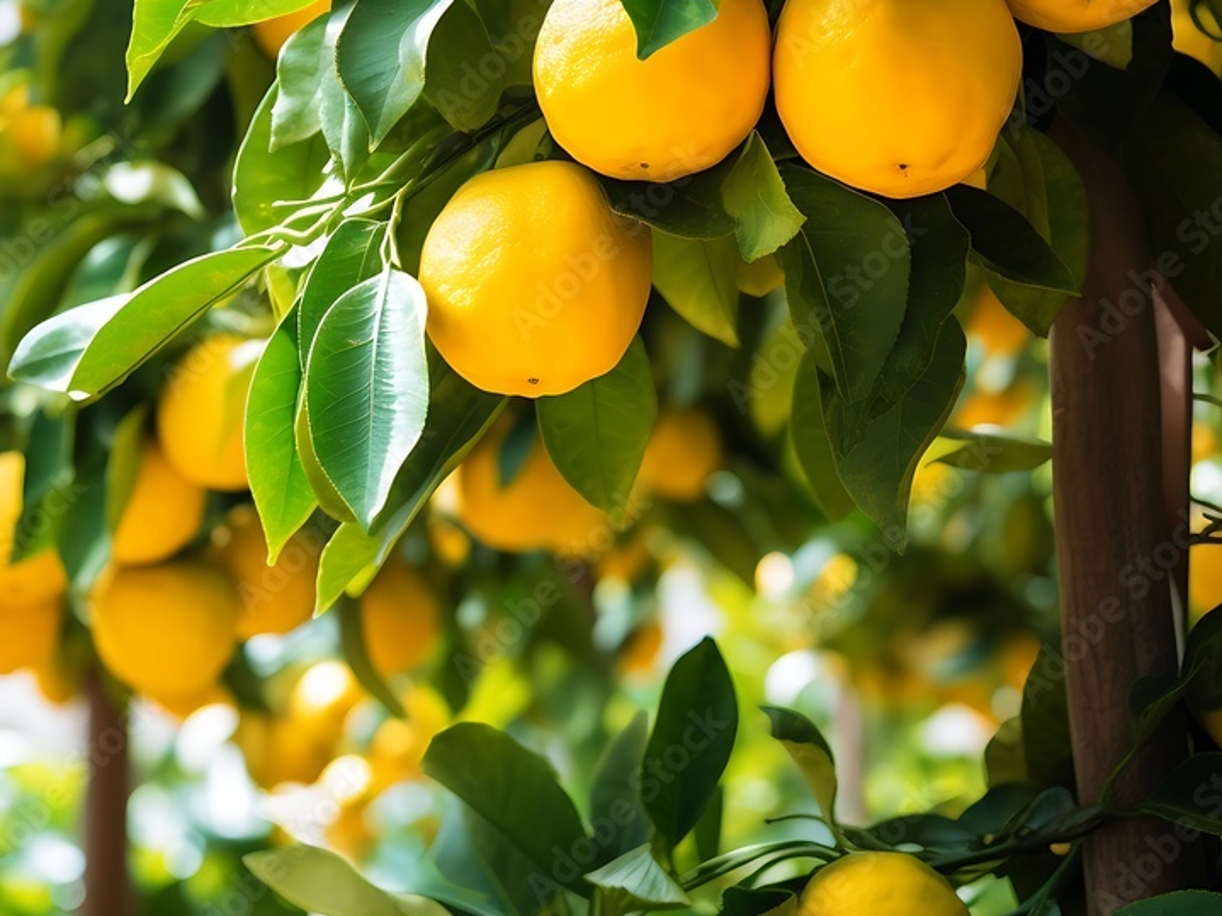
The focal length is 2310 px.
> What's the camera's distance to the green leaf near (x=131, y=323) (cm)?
68.6 cm.
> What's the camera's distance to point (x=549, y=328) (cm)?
65.4 cm.
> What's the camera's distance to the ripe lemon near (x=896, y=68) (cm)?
60.9 cm.
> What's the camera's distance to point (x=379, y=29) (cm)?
65.4 cm.
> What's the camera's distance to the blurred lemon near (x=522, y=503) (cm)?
103.8 cm.
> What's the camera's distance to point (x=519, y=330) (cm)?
65.1 cm.
